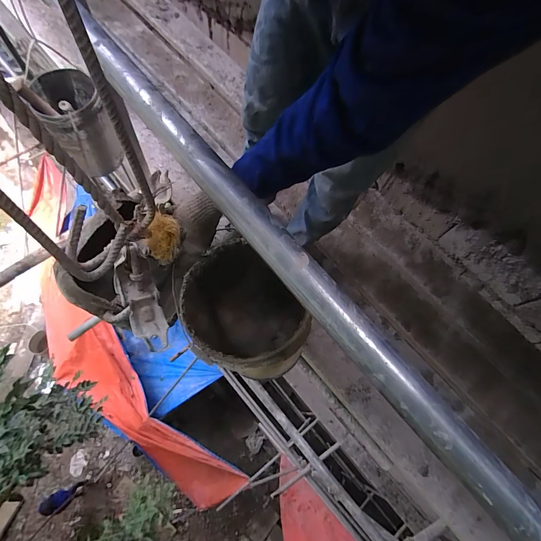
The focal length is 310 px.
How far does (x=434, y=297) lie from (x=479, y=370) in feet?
1.074

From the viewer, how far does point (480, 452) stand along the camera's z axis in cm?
31.6

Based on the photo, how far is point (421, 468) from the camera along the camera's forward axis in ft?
3.316

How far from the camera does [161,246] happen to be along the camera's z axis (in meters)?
0.422

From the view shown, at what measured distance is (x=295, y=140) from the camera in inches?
15.01

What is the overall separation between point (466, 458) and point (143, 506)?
2430mm

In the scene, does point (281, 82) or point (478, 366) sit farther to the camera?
point (478, 366)

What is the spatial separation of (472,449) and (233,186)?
376mm

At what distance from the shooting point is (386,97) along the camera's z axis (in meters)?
0.282

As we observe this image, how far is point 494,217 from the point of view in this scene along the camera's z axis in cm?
123.2

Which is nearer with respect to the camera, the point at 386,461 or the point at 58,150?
the point at 58,150

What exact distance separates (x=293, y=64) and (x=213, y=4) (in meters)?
1.584

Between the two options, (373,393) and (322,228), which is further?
(373,393)

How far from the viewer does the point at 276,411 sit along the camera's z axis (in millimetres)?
1701

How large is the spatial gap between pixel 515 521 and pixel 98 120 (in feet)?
3.349

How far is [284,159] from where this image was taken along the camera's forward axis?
0.390m

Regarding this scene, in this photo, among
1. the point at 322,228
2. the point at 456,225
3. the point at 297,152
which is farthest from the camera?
the point at 456,225

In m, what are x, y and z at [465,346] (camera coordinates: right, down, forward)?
(0.734, 0.287, 1.209)

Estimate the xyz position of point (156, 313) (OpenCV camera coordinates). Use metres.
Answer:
(-0.167, 0.061, 0.443)

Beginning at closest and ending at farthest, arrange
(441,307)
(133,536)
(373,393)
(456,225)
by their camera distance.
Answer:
(373,393), (441,307), (456,225), (133,536)

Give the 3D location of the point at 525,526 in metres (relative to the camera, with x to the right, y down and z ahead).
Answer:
(0.233, 0.235, 0.301)

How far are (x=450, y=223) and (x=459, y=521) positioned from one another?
1098 millimetres

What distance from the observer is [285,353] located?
0.648 metres
